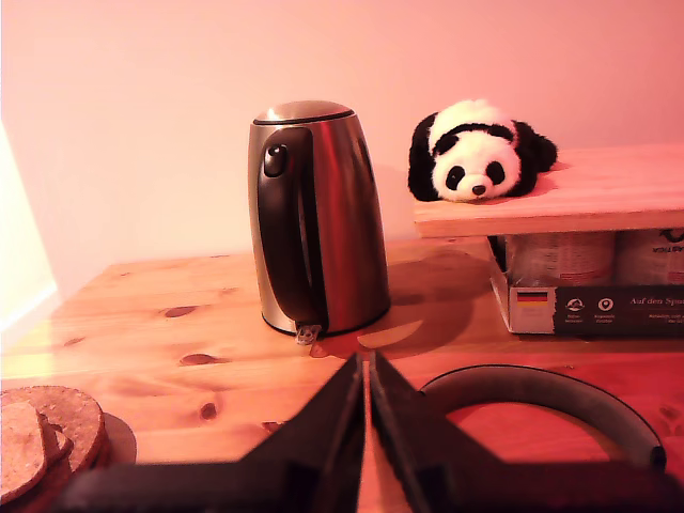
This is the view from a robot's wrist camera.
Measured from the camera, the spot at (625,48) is twenty-eight inches away.
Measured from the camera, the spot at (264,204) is sixteen inches away.
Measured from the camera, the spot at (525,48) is twenty-eight inches away.
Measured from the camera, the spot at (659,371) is seventeen inches away.
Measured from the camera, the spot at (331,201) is eighteen inches away.
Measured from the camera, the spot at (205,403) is seventeen inches away.
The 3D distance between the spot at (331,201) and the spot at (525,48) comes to eighteen inches.
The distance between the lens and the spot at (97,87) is twenty-nine inches.
